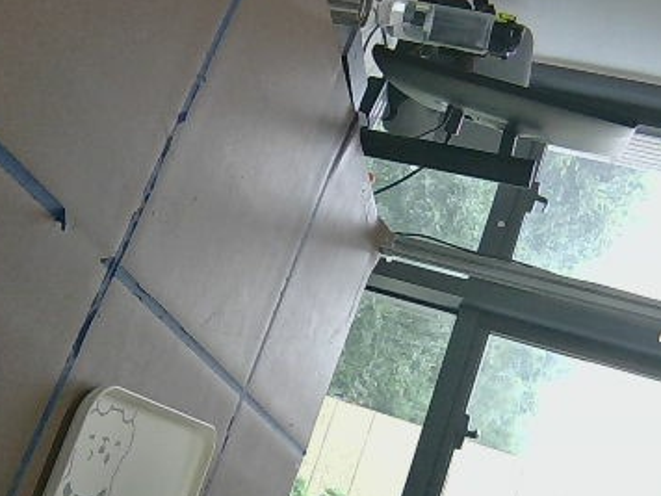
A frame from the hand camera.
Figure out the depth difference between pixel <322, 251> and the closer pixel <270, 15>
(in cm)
35.9 centimeters

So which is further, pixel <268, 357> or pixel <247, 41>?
pixel <268, 357>

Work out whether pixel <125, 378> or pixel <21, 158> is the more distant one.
pixel <125, 378>

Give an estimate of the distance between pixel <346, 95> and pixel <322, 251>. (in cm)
21.3 centimeters

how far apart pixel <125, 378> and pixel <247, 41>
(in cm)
31.7 centimeters

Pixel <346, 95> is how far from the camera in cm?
110.3 centimeters

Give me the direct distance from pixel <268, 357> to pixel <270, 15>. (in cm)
43.3 centimeters

